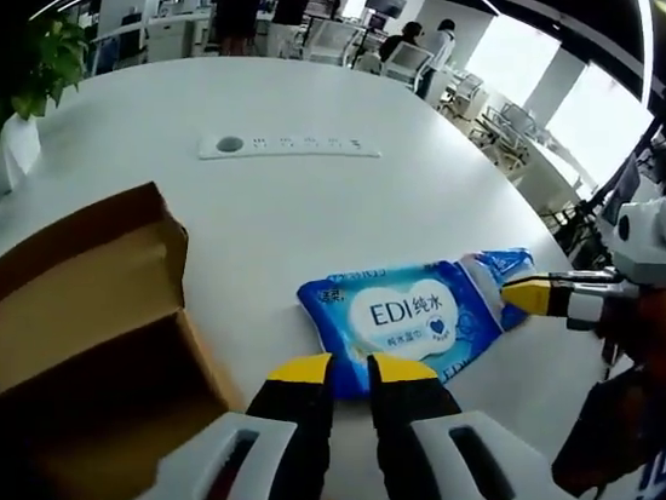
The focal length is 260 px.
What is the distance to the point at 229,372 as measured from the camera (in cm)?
17.2

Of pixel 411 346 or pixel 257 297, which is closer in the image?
pixel 411 346

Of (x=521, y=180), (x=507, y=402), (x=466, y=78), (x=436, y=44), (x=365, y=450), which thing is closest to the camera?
(x=365, y=450)

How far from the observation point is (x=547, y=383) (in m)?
0.225

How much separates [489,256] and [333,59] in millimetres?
2594

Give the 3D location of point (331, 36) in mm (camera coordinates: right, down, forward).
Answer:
(-71, -2037, 1824)

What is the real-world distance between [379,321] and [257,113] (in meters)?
0.408

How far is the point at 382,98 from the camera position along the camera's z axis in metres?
0.648

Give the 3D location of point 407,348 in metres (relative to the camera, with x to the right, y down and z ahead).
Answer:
(0.058, 0.079, 0.188)

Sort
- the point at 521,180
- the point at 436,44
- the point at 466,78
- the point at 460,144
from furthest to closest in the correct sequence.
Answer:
the point at 466,78
the point at 436,44
the point at 521,180
the point at 460,144

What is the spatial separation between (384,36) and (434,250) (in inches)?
147.92

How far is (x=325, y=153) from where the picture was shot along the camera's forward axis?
37.4cm

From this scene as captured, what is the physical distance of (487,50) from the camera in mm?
3139

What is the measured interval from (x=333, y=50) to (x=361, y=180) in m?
2.454

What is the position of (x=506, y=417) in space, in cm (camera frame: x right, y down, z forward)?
(18.9, 19.2, 19.1)

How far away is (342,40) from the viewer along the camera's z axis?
1891 mm

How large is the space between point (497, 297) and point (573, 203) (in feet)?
5.995

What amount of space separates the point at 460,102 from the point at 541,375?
462.3 centimetres

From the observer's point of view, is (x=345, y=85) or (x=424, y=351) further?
(x=345, y=85)

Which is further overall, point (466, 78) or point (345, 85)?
point (466, 78)

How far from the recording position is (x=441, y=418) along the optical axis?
59mm

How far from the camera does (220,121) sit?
1.186 feet

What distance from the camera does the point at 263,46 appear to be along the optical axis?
1.916 meters
